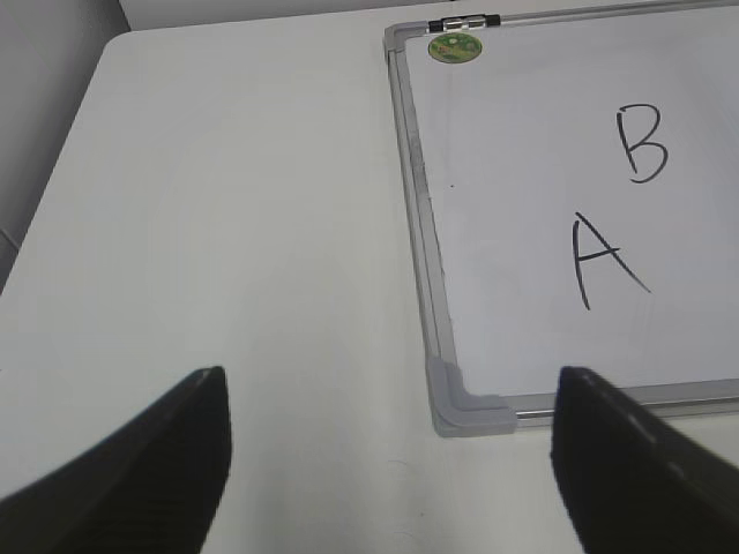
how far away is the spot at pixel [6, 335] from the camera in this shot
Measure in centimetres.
Somewhere near 41.0 centimetres.

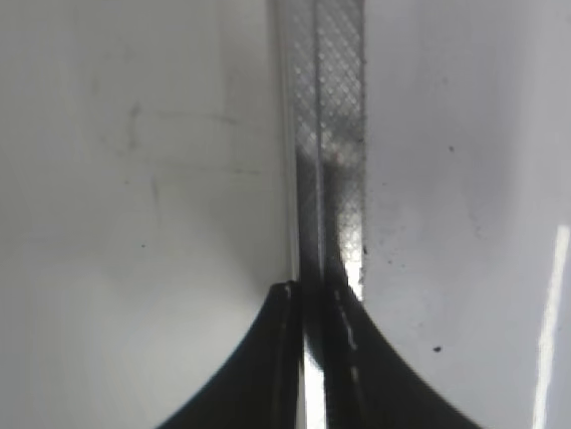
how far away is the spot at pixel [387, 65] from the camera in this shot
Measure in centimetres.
Somewhere near 10.4 centimetres.

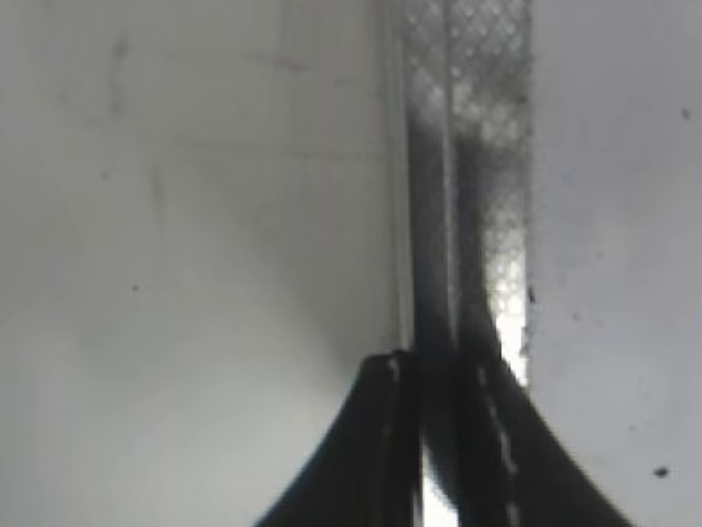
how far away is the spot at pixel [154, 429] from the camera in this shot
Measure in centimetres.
Somewhere near 12.7 centimetres.

